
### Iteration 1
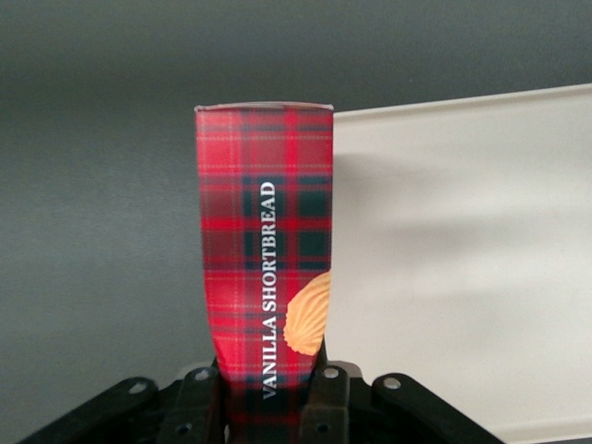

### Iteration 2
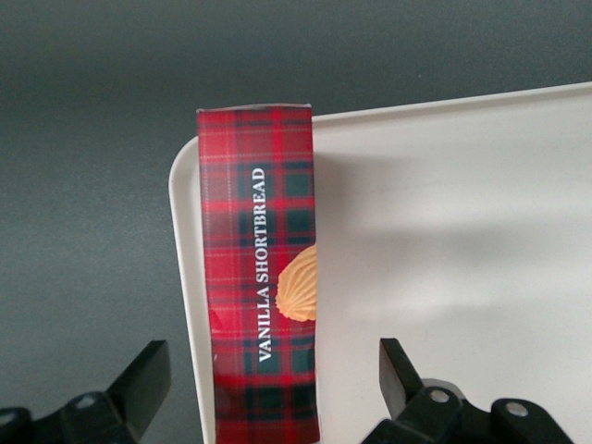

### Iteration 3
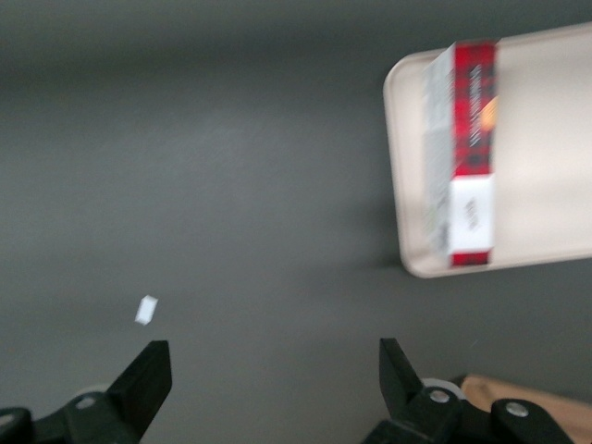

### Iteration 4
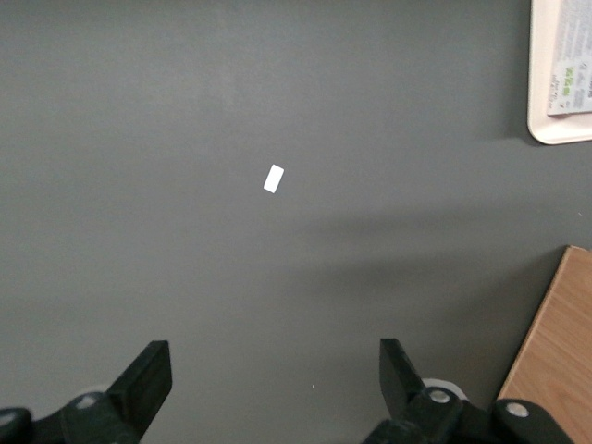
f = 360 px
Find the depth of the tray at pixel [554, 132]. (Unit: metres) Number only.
0.491
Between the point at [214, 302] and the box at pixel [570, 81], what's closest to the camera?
box at pixel [570, 81]
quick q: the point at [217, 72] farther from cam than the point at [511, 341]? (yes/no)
No
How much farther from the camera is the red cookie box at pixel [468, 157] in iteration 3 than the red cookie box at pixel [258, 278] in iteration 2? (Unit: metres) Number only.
0.214
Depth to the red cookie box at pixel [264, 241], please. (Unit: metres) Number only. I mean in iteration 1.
0.106
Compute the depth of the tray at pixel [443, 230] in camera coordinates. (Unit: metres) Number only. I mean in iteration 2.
0.226
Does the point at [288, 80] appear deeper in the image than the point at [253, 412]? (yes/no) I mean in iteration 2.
Yes
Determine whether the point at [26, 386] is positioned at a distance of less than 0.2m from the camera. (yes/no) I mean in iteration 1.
No
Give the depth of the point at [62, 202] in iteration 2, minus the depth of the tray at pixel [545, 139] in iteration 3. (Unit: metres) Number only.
-0.197
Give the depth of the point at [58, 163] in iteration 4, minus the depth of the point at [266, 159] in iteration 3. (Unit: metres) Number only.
0.071
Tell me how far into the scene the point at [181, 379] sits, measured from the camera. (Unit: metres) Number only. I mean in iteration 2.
0.231
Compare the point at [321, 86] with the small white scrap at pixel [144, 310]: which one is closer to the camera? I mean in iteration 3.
point at [321, 86]
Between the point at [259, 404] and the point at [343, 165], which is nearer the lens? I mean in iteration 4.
point at [343, 165]
